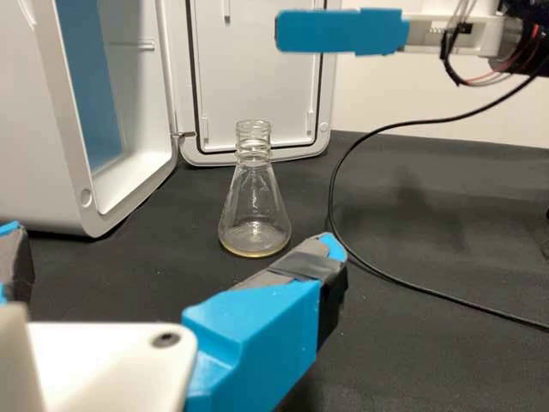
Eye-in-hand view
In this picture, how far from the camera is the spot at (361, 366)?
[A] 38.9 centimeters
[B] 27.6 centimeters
B
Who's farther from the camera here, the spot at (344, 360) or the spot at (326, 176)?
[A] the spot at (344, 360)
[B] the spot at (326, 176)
B
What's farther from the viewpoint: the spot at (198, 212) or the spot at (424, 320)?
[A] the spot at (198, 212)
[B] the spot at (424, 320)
A
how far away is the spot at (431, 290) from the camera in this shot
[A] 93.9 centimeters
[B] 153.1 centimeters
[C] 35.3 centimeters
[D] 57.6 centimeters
C
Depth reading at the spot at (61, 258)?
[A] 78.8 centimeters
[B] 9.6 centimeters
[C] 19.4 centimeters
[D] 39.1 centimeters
D
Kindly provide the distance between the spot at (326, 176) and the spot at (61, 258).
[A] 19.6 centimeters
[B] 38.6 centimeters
B
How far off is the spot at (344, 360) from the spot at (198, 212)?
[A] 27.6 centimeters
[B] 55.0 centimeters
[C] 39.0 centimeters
A
